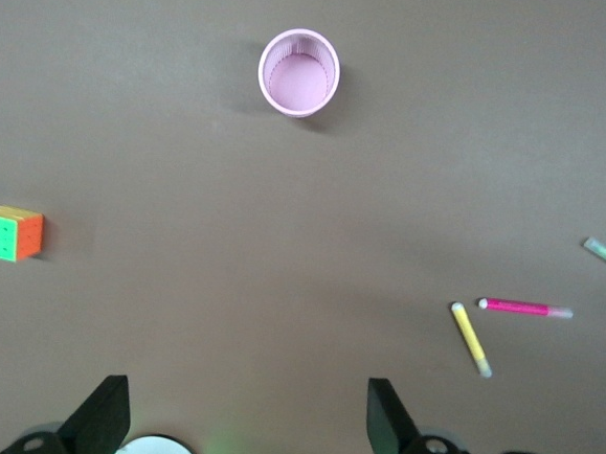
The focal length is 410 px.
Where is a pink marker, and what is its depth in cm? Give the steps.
Pixel: (488, 303)
Edge pixels: (478, 302), (573, 313)
Size in the image = sqrt((573 - 478)^2 + (313 - 302)^2) = 96 px
Physical size ≈ 14.1 cm
Distance from the camera = focal length * physical size / size in the image = 410 * 14.1 / 96 = 60.2 cm
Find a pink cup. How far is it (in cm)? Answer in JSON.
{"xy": [299, 70], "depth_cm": 53.2}
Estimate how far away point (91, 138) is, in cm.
57.5
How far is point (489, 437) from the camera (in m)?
0.65
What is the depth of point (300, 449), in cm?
68.1
